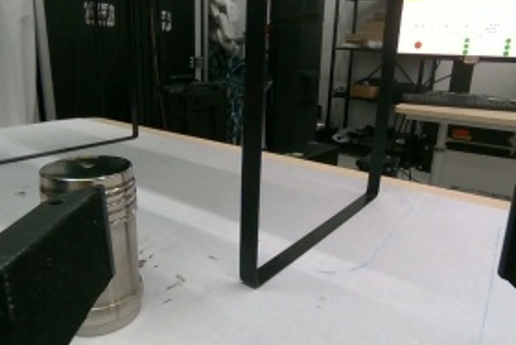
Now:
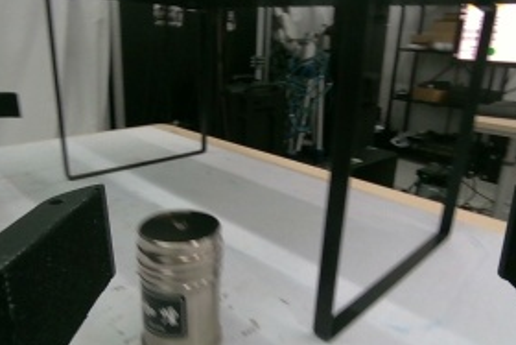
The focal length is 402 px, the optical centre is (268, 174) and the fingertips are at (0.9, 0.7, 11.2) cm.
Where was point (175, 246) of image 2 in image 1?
[80, 180]
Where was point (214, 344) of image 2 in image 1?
[133, 293]
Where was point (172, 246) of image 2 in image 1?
[77, 180]
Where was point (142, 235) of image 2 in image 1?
[44, 173]
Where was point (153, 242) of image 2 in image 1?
[56, 179]
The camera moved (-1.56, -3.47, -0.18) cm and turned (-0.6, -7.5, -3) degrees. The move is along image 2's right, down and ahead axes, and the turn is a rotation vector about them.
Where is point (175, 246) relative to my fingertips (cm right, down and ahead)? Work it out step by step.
Same point in image 1: (80, 180)
Lens distortion: small
With the camera's turn undone = (80, 180) rotated by (0.6, 7.5, 3) degrees = (141, 168)
Disparity in y = 168 - 246 = -78 px
Pixels from centre = 168 - 174 = -6 px
Depth = (focal length * move down - pixels from centre * move ahead) / disparity = (402 * (-3.47) - (-6) * (-0.18)) / (-78) = (-1394.94 - 1.08) / (-78) = -1396.02 / (-78) = 17.9 cm
Right of the camera = (x - centre x) * depth / focal length = (175 - 268) * 17.9 / 402 = -4.1 cm
Down from the camera = (y - centre y) * depth / focal length = (246 - 174) * 17.9 / 402 = 3.2 cm
Offset = (right, down, depth) - fingertips = (-4.1, 3.2, 17.9) - (0.9, 0.7, 11.2) = (-5.0, 2.5, 6.7) cm
If I closed now, would that point be between the fingertips? no
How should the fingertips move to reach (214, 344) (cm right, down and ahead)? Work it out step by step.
Same point in image 1: (133, 293)
Lens distortion: small
With the camera's turn undone = (133, 293) rotated by (0.6, 7.5, 3) degrees = (184, 279)
Disparity in y = 279 - 344 = -65 px
Pixels from centre = 279 - 174 = 105 px
Depth = (focal length * move down - pixels from centre * move ahead) / disparity = (402 * (-3.47) - 105 * (-0.18)) / (-65) = (-1394.94 - (-18.9)) / (-65) = -1376.04 / (-65) = 21.2 cm
Right of the camera = (x - centre x) * depth / focal length = (214 - 268) * 21.2 / 402 = -2.8 cm
Down from the camera = (y - centre y) * depth / focal length = (344 - 174) * 21.2 / 402 = 9.0 cm
Offset = (right, down, depth) - fingertips = (-2.8, 9.0, 21.2) - (0.9, 0.7, 11.2) = (-3.7, 8.3, 10.0) cm
If I closed now, would that point be between the fingertips? no
